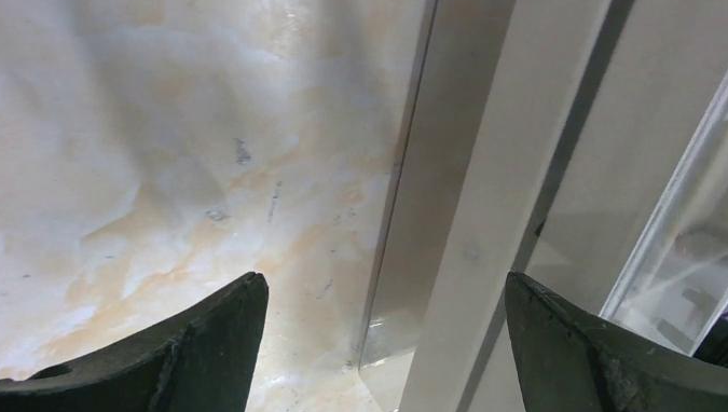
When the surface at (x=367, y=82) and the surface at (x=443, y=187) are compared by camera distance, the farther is the surface at (x=443, y=187).
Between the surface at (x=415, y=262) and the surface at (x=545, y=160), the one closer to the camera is the surface at (x=545, y=160).
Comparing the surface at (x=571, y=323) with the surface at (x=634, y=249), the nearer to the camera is the surface at (x=571, y=323).
